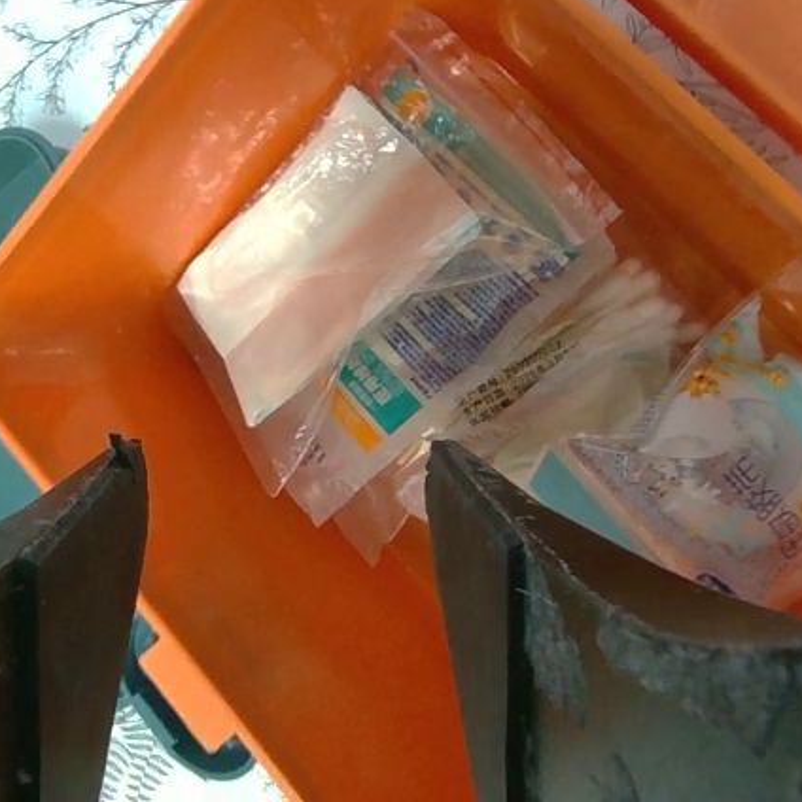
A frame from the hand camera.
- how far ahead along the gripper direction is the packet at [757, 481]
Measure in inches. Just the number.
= 1.3
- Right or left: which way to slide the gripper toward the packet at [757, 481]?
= right
